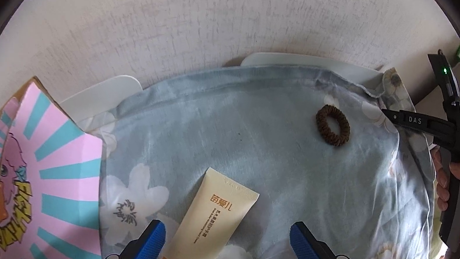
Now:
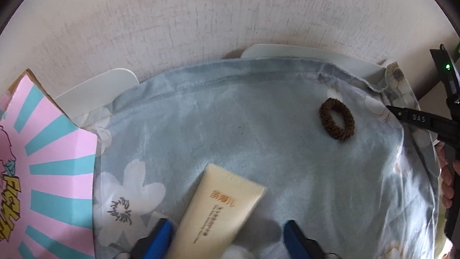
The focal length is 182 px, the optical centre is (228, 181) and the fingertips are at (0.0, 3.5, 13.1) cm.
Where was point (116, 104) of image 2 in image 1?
[120, 109]
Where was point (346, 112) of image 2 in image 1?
[342, 118]
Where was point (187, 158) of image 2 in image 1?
[189, 163]
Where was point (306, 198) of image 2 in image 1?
[301, 202]
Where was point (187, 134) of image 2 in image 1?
[189, 139]
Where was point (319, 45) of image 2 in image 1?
[317, 52]
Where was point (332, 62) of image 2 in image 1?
[330, 69]
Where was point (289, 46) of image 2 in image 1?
[288, 54]
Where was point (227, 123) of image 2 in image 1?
[227, 130]
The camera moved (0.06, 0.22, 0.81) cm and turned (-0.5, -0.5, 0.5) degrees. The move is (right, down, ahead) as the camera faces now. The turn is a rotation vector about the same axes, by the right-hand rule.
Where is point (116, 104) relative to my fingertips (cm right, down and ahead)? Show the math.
Same point in image 1: (120, 109)
Lens distortion: too large to triangulate
Depth by eye ≈ 13.7 cm
Right of the camera ≈ -10.6 cm
Down from the camera ≈ -7.3 cm
From the fingertips = (right, down, depth) - fingertips = (-10.6, -7.3, 13.7) - (0.0, 3.5, 13.1) = (-10.6, -10.8, 0.6) cm
Would the fingertips close on that exact spot? no
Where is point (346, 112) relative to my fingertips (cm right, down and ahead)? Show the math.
Same point in image 1: (342, 118)
Lens distortion: too large to triangulate
Depth by eye ≈ 15.9 cm
Right of the camera ≈ 13.0 cm
Down from the camera ≈ -7.6 cm
From the fingertips = (right, down, depth) - fingertips = (13.0, -7.6, 15.9) - (0.0, 3.5, 13.1) = (13.0, -11.1, 2.8) cm
Would the fingertips close on that exact spot? no
